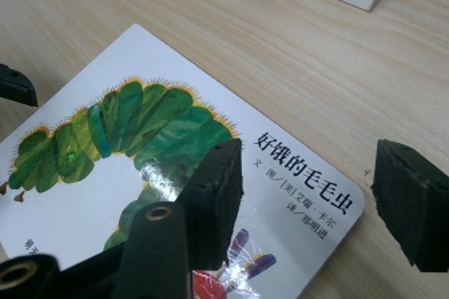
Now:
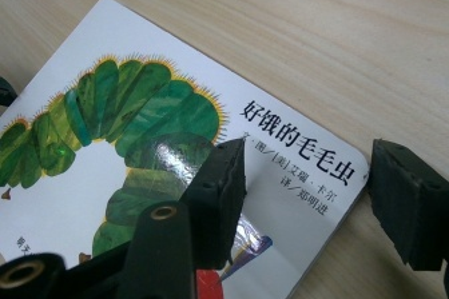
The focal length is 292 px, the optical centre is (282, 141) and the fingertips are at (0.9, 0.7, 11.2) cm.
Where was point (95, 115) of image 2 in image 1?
[117, 130]
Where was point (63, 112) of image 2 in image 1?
[86, 124]
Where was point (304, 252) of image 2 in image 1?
[304, 271]
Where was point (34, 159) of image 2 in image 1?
[52, 165]
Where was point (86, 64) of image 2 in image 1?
[112, 83]
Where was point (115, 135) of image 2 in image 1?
[135, 150]
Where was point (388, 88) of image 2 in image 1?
[401, 125]
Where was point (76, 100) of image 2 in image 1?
[100, 115]
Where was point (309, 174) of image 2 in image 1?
[312, 201]
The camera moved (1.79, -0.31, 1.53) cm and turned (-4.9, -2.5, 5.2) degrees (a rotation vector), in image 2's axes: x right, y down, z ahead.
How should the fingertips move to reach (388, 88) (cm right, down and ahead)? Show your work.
Same point in image 1: (401, 125)
Lens distortion: small
Without the rotation = (401, 125) rotated by (4.9, 2.5, -5.2) degrees = (414, 88)
Shift in x = 414 − 388 = 26 px
Pixels from centre = 414 − 282 = 132 px
Depth = (focal length × move right − pixels from centre × move ahead) ÷ shift = (292 × 1.79 − 132 × 1.53) ÷ 26 = (522.68 − 201.96) ÷ 26 = 320.72 ÷ 26 = 12.3 cm
Right of the camera = (x − centre x) × depth ÷ focal length = (388 − 282) × 12.3 ÷ 292 = 4.5 cm
Down from the camera = (y − centre y) × depth ÷ focal length = (88 − 141) × 12.3 ÷ 292 = -2.2 cm
Offset = (right, down, depth) − fingertips = (4.5, -2.2, 12.3) − (0.9, 0.7, 11.2) = (3.6, -2.9, 1.1) cm
Between the fingers? no
